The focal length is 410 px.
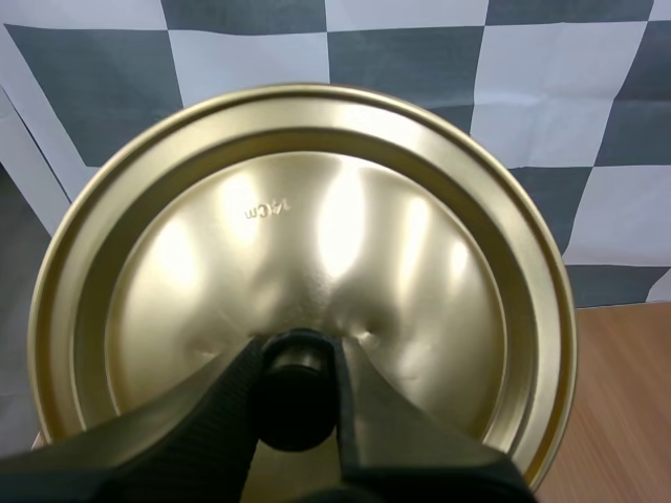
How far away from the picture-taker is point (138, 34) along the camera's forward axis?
378mm

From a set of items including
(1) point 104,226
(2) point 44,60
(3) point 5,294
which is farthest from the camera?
(3) point 5,294

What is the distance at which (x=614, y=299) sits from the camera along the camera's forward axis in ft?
2.052

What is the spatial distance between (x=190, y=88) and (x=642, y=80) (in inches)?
18.66

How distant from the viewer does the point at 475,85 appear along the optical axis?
0.434 m

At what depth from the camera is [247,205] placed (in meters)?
0.150

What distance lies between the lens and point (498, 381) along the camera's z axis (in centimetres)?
15.2

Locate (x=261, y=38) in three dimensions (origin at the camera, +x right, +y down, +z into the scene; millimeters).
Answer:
(-78, -204, 389)

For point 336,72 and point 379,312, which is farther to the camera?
point 336,72

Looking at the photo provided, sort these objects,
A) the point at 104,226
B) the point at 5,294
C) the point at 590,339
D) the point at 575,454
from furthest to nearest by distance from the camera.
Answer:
1. the point at 5,294
2. the point at 590,339
3. the point at 575,454
4. the point at 104,226

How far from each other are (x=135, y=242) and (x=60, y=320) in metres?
0.037

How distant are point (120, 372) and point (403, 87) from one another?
385mm

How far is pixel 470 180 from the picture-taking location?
147 millimetres

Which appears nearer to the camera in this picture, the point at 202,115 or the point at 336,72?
the point at 202,115

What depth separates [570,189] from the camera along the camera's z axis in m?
0.512

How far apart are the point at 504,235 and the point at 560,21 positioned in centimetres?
36.7

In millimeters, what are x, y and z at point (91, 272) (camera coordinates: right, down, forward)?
(-89, 8, 143)

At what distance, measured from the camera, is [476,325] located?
0.153m

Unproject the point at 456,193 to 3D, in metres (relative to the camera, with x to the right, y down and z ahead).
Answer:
(0.042, -0.021, 0.149)

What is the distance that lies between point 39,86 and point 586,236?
673 millimetres

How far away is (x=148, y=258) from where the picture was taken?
0.150m

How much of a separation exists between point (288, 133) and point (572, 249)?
54.6 cm

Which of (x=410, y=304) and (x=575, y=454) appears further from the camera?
(x=575, y=454)
